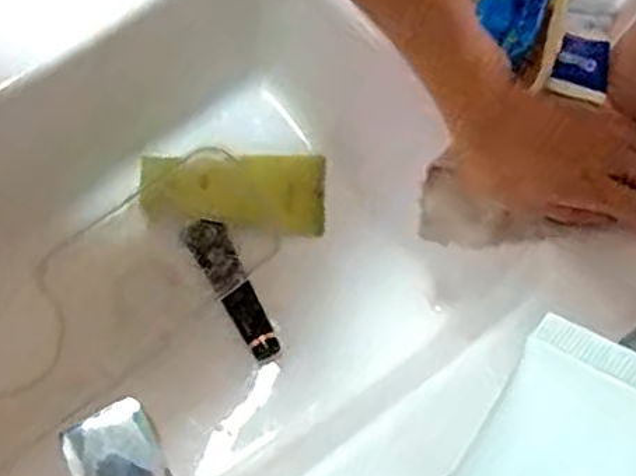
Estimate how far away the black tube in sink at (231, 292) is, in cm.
65.1
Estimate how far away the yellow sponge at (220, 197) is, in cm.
66.4
